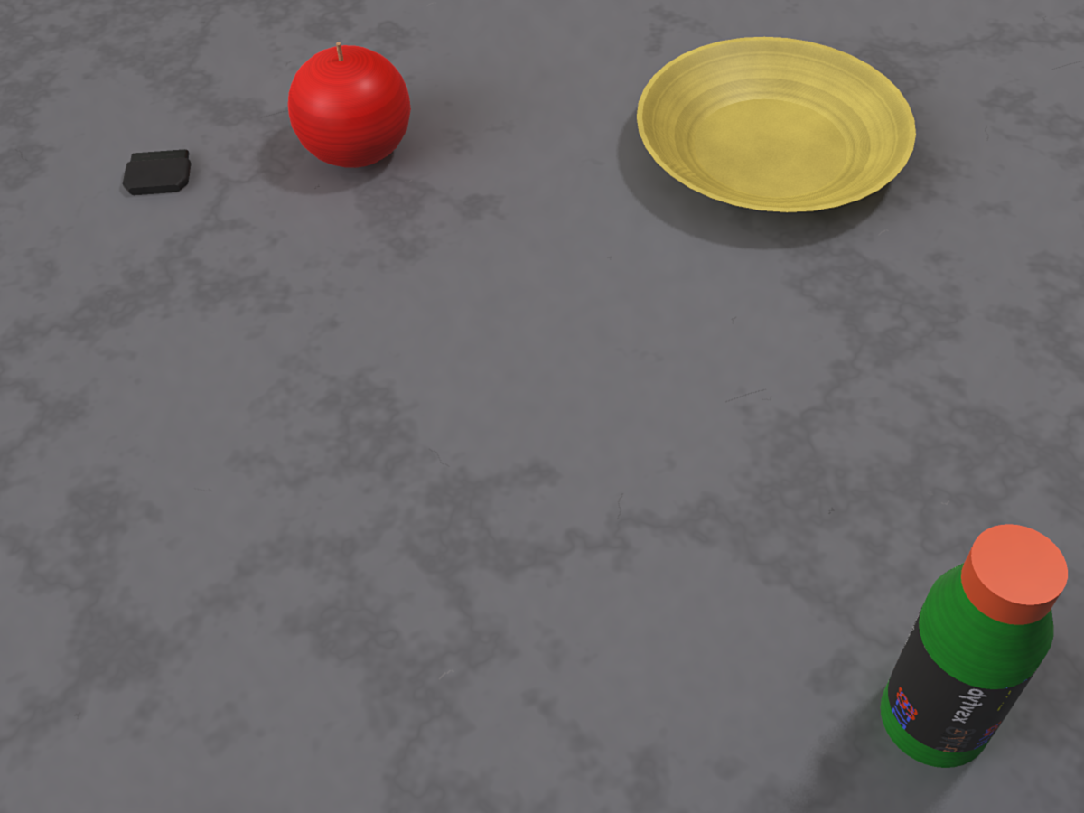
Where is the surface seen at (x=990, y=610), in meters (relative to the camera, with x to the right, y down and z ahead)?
(0.144, 0.066, 0.388)

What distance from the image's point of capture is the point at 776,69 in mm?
720

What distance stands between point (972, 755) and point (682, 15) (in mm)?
506

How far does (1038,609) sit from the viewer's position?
0.382 metres

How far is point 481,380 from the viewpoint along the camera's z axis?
59.1cm

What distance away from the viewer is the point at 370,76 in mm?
650

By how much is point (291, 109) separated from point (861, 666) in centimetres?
41.6

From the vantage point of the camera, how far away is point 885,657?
494 millimetres

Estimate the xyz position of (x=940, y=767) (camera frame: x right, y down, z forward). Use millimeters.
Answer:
(154, 139, 465)

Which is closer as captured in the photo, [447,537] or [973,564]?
[973,564]

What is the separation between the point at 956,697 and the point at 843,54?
16.71 inches

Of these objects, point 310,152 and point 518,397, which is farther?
point 310,152

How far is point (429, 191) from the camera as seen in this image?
67.9cm

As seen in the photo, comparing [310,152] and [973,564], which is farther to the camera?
[310,152]

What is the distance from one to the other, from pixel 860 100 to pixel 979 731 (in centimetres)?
39.4

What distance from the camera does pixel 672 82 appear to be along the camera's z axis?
0.705 metres

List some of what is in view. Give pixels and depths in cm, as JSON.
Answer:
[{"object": "plate", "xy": [776, 124], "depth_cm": 70.3}, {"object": "bottle", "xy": [974, 647], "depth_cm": 40.0}]

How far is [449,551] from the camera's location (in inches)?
20.89
